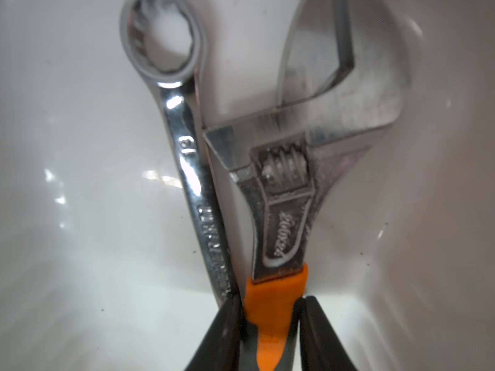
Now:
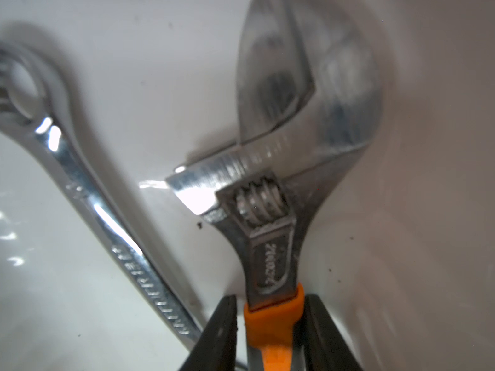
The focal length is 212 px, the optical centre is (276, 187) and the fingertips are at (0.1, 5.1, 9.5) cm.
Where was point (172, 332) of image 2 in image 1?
[216, 300]
